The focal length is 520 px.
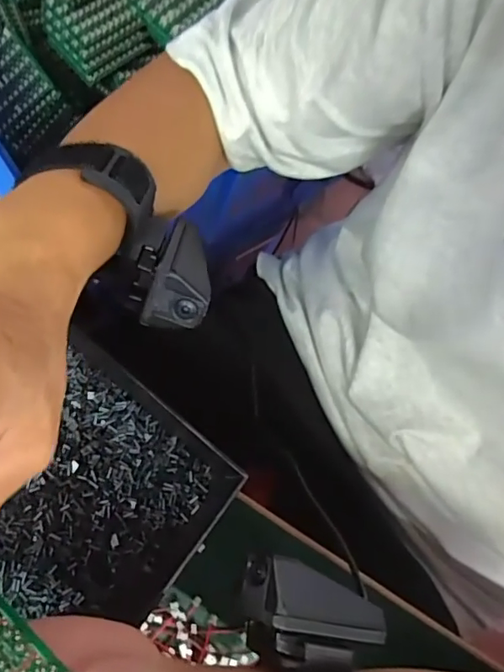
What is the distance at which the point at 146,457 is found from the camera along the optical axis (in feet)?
0.92

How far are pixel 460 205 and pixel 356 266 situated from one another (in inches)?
6.09

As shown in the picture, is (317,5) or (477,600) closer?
(317,5)

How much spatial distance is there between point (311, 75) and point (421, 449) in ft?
0.91

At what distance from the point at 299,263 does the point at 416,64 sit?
0.926 ft

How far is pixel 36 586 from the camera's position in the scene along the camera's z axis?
0.25 meters

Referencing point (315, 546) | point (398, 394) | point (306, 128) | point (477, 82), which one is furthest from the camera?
point (398, 394)

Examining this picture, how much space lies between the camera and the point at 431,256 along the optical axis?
0.34 metres

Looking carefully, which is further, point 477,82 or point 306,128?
point 306,128

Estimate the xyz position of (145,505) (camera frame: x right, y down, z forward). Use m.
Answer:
(-0.062, 0.093, 0.276)

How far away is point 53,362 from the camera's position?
169 mm

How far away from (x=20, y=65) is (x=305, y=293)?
1.222 ft

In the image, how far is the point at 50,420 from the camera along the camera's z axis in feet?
0.54

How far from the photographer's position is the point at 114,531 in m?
0.27

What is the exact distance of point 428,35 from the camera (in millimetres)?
241

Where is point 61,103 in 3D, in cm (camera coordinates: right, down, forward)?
(-20.8, -24.4, 52.4)

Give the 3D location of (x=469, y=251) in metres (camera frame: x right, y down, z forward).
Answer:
(0.110, -0.045, 0.310)

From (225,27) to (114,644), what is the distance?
29.9cm

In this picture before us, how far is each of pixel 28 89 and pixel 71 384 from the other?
1.276ft

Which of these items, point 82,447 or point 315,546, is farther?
point 315,546

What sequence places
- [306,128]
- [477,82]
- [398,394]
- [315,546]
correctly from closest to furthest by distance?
[477,82], [306,128], [315,546], [398,394]

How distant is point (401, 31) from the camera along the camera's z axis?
9.57 inches

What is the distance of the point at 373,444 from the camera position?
1.489 ft
